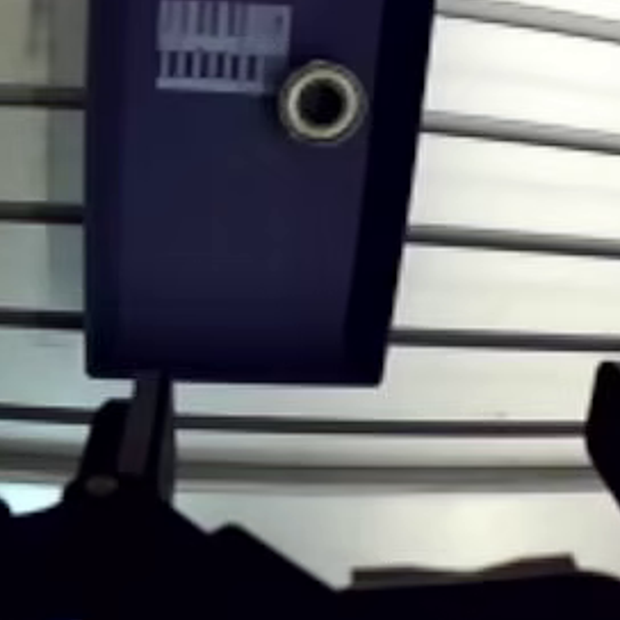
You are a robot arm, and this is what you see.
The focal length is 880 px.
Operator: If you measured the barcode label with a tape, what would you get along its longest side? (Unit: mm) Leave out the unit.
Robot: 50
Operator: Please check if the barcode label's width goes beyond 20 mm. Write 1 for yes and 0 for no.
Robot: 1
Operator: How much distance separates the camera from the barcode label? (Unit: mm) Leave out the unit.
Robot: 328
